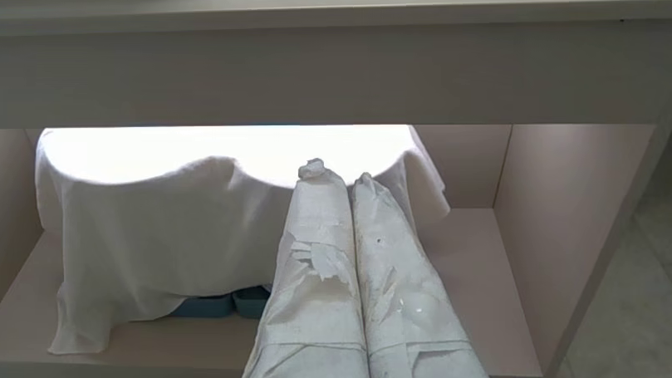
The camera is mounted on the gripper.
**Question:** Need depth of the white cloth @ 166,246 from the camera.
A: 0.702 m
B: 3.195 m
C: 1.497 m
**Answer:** A

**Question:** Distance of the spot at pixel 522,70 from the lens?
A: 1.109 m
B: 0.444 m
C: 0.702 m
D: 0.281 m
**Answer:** B

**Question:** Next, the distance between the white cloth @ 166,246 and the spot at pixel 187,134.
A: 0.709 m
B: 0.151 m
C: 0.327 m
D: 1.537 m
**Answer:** B

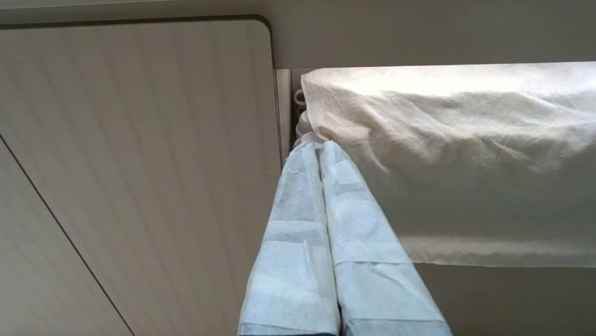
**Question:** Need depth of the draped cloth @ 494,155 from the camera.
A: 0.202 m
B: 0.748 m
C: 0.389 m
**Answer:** B

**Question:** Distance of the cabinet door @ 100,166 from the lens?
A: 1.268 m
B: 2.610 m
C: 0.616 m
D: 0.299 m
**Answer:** C

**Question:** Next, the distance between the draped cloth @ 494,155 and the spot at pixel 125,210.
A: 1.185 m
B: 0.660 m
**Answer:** B

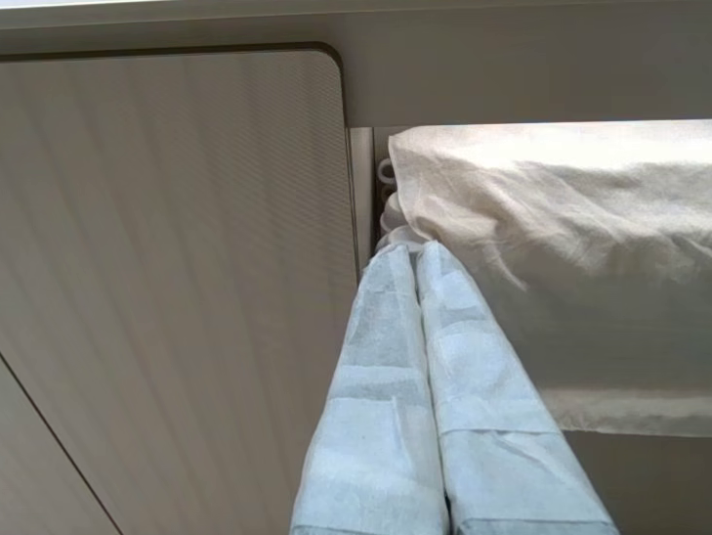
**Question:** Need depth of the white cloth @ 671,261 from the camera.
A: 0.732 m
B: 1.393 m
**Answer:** A

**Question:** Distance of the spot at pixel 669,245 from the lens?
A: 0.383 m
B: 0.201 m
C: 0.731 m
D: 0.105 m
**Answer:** C

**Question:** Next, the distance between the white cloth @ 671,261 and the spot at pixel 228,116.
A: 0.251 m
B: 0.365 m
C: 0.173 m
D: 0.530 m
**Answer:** D

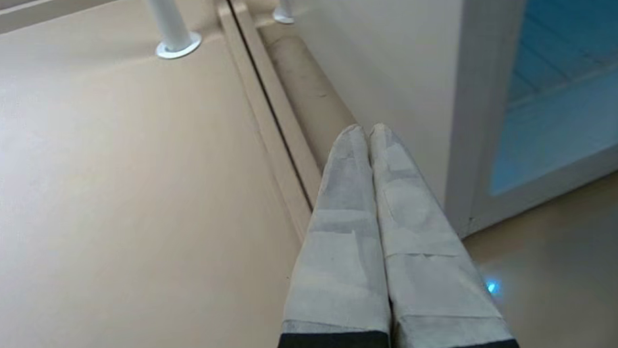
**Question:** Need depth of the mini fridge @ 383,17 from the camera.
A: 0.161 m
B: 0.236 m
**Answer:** B

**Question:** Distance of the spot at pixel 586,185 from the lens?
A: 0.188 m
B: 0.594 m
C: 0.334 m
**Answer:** C

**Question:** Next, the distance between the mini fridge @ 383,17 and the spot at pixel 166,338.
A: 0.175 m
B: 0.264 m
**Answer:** B

